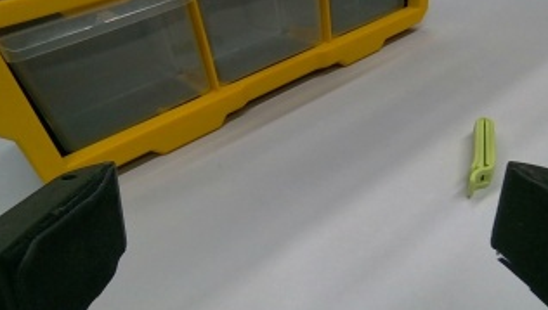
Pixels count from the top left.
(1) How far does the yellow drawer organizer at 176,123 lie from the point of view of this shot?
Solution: 27.5 centimeters.
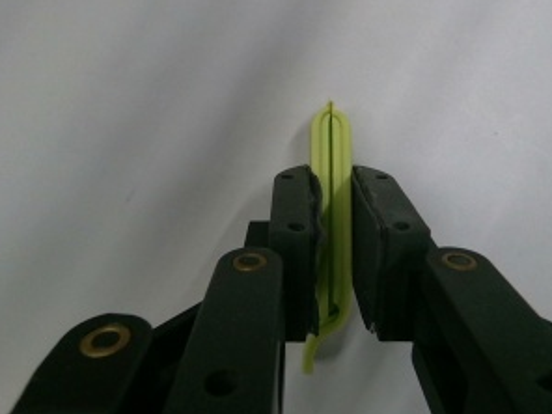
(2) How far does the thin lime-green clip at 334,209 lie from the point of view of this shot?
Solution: 9.5 centimeters.
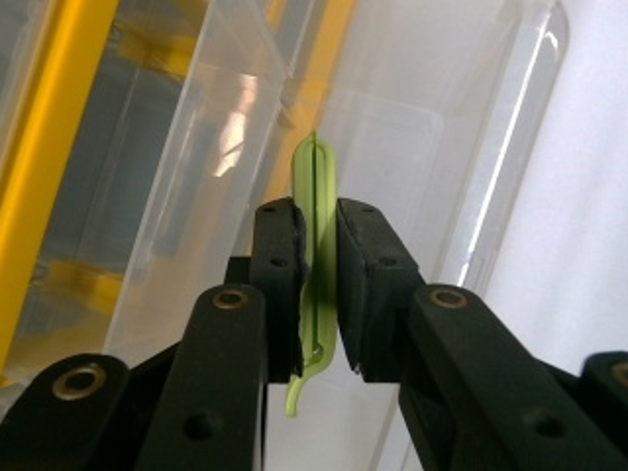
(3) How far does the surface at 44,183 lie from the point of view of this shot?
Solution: 8.8 centimeters.
